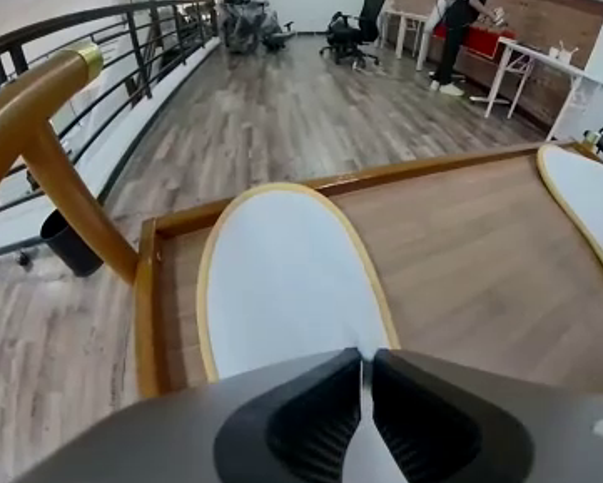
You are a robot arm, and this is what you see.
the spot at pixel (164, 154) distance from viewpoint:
158.4 centimetres
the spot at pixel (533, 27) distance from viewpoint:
128.2 centimetres
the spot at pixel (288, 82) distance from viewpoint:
239.5 centimetres
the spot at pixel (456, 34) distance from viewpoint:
165.1 centimetres
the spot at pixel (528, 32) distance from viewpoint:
136.3 centimetres
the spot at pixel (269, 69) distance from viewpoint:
280.0 centimetres
